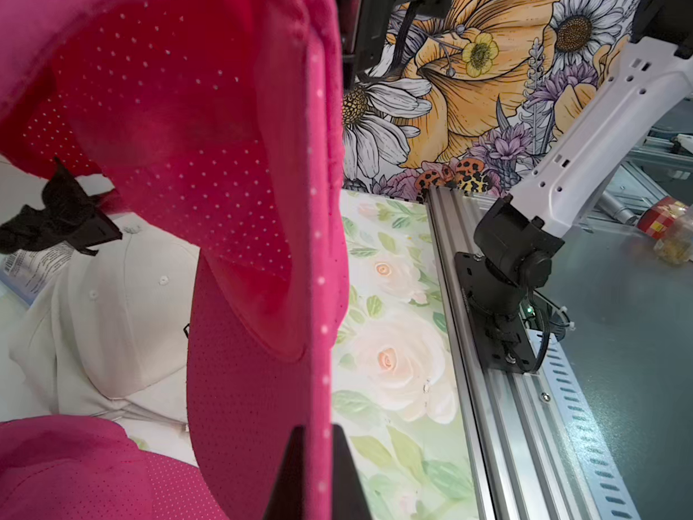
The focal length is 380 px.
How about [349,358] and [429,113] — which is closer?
[349,358]

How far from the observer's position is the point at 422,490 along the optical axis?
0.370m

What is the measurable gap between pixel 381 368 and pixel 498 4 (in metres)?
0.555

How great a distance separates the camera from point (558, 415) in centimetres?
45.4

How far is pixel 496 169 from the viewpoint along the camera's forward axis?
77.0 centimetres

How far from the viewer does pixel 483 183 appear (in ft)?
2.598

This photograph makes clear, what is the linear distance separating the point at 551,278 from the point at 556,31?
372 mm

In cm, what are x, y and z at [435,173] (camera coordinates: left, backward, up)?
(-17.9, -78.0, 16.8)

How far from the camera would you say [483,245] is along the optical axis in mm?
489

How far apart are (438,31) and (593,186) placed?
367 millimetres

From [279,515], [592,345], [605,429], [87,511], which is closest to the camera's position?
[279,515]

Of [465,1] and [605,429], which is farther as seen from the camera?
[465,1]

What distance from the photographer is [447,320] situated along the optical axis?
53.2 centimetres

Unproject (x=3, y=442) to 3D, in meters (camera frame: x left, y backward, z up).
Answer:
(0.250, -0.269, -0.124)

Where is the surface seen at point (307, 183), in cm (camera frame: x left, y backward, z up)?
(0.7, -6.8, 1.3)

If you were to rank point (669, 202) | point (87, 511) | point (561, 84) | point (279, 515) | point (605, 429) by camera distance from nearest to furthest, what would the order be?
point (279, 515)
point (87, 511)
point (605, 429)
point (561, 84)
point (669, 202)

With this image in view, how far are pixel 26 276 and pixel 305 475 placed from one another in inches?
20.96

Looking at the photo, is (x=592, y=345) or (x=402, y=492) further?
(x=592, y=345)

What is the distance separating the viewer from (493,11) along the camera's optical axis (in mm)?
602

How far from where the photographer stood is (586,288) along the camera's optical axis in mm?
625

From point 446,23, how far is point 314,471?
2.291 ft

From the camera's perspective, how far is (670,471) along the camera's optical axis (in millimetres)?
428

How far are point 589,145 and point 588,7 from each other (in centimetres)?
34.8
